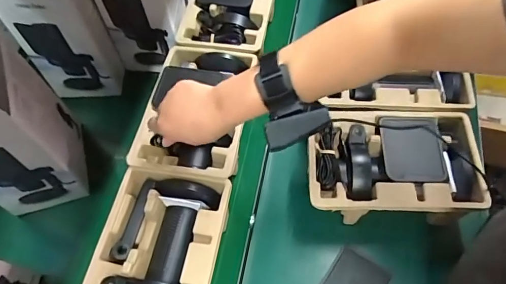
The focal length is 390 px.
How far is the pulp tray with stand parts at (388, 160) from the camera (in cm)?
53.7
